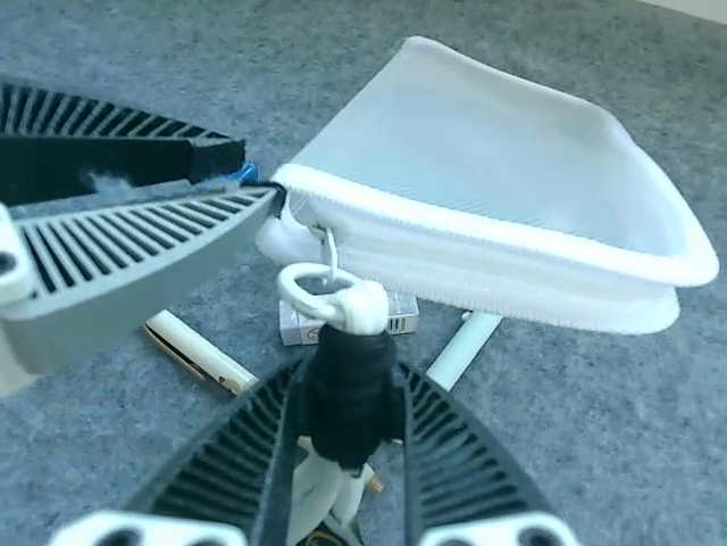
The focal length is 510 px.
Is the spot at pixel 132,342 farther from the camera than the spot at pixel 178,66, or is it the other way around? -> spot at pixel 178,66
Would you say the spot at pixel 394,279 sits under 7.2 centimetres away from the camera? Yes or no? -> No.
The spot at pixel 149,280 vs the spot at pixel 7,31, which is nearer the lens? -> spot at pixel 149,280
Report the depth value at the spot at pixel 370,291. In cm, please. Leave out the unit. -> 11.3
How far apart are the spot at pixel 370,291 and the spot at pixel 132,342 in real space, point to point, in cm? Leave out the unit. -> 15.6
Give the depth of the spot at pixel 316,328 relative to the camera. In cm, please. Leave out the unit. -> 21.7
